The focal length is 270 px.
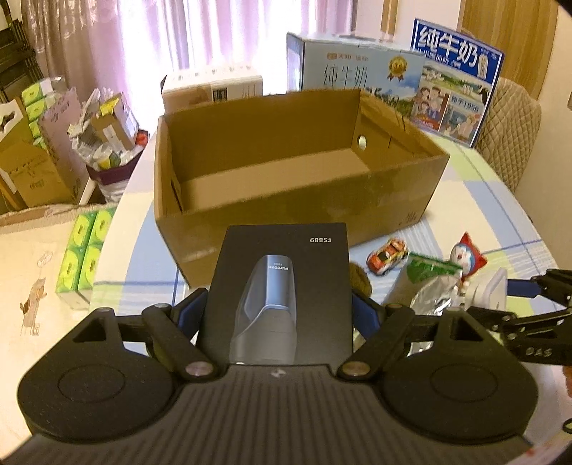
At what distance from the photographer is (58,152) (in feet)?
2.332

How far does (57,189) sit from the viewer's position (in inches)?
29.61

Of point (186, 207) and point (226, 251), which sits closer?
point (226, 251)

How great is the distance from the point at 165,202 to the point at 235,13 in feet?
4.187

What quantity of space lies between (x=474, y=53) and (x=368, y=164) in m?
0.391

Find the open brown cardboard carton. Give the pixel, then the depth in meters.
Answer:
(297, 200), 0.232 meters

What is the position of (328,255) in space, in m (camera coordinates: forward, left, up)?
(0.143, -0.027, -0.015)

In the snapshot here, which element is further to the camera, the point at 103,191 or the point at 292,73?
the point at 103,191

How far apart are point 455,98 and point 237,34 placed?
1090 millimetres

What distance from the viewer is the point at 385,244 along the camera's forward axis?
12.88 inches

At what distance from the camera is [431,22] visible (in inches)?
14.82

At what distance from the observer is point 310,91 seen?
0.373 meters

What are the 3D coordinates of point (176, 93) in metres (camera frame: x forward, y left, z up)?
(0.385, 0.172, 0.225)

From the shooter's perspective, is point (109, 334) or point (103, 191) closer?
point (109, 334)

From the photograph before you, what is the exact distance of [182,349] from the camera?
68 mm

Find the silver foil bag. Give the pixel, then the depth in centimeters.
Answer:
[429,290], 24.8 centimeters

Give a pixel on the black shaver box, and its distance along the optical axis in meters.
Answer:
[282, 272], 0.137 meters

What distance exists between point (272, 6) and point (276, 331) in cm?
142.9

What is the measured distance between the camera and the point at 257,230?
161 millimetres

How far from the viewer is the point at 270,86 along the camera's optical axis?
1.312m
